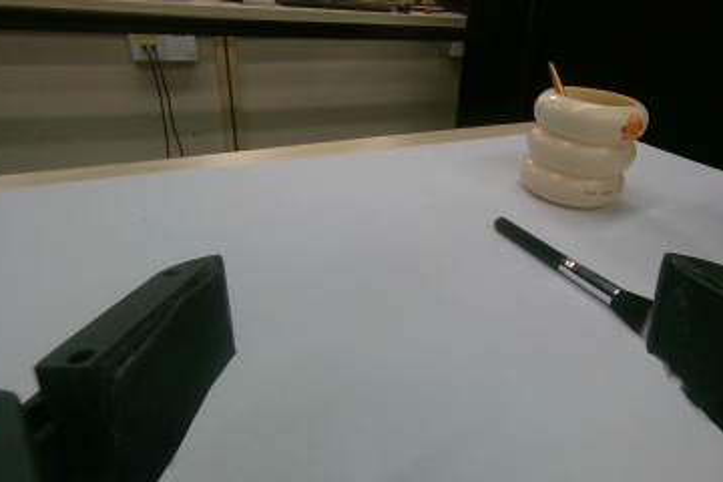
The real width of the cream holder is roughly 10 cm.
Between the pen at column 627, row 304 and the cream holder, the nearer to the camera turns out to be the pen.
